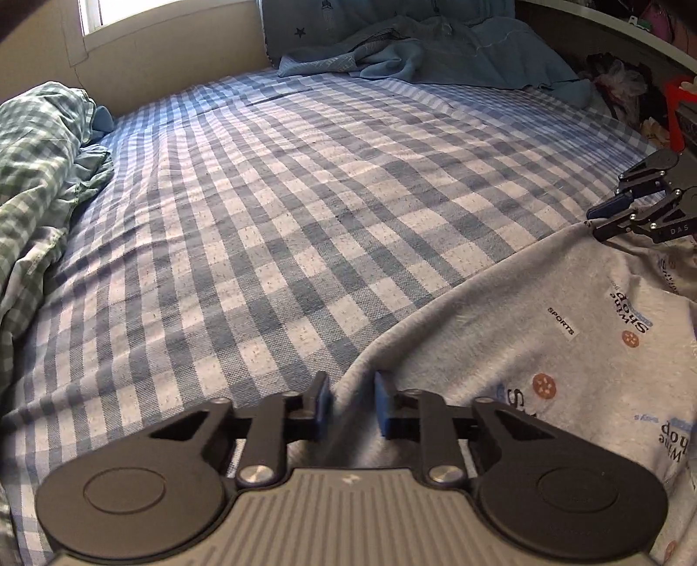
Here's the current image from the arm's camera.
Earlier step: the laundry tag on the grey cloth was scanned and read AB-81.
Query: which is nearer, the star-print pillow at [304, 26] or the surface at [380, 352]
Result: surface at [380, 352]
Query: Which has the larger distance to the camera, the spot at [435, 57] or the blue checked bed sheet at [261, 217]?
Result: spot at [435, 57]
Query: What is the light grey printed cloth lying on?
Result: The bed
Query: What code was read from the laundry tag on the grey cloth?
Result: The laundry tag read AB-81.
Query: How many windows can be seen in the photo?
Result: One
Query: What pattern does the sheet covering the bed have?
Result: It has a checked pattern of blue-grey and white squares.
